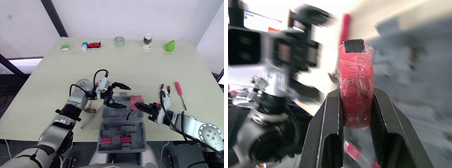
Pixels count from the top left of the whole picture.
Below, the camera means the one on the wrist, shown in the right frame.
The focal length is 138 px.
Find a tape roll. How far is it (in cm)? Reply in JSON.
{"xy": [354, 84], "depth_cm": 7.1}
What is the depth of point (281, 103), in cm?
25.9
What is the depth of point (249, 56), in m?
0.169
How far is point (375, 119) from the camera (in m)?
0.070
